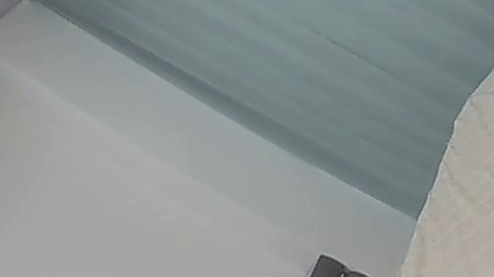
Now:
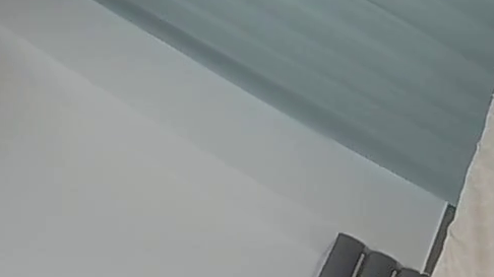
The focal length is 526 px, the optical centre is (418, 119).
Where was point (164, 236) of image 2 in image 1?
[157, 257]
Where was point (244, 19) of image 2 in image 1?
[229, 57]
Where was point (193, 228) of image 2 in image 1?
[185, 249]
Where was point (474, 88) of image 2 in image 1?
[440, 124]
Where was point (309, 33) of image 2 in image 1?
[289, 72]
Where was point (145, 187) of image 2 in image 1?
[140, 210]
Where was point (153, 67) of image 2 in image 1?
[146, 99]
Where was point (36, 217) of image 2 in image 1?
[38, 240]
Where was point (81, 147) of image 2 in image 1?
[79, 173]
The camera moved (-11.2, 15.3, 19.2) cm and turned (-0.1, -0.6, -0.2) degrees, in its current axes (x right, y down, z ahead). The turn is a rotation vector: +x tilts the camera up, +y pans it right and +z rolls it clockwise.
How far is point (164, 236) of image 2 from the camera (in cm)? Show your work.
Match in image 1: (157, 257)
Lens distortion: too large to triangulate
Depth ≈ 251.5 cm
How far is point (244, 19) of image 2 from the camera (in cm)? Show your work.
Match in image 1: (229, 57)
Lens distortion: too large to triangulate
Depth ≈ 242.9 cm
